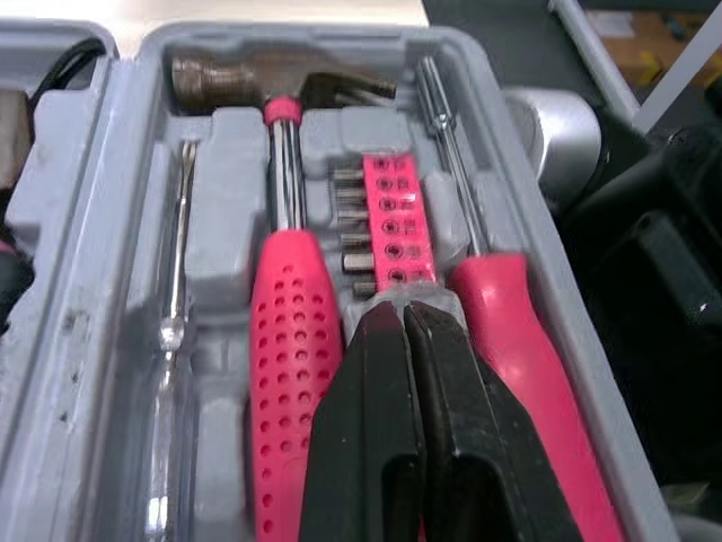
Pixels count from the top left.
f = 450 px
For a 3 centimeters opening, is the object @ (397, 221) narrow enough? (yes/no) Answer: Yes
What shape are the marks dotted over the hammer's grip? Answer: They are small and round.
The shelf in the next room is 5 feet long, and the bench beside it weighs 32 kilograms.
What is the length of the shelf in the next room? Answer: 5 feet
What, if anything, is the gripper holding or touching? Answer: Possibly touching the clear piece below the bit strip; it's hard to tell.
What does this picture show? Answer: A black gripper reaches over an open grey tool case that holds a hammer, screwdriver-like tools and a strip of bits, several with pinkish-red parts.
